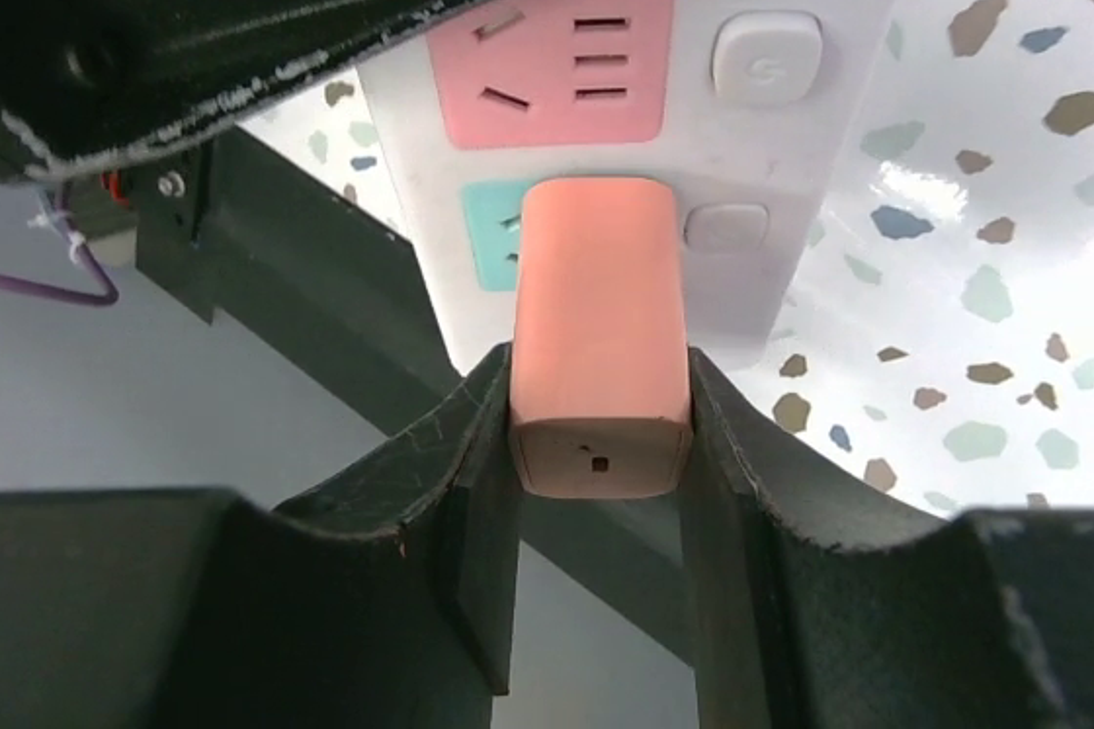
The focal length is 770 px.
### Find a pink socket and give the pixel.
(555,55)

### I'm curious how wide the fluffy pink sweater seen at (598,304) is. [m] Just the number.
not in this picture

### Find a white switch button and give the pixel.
(766,55)

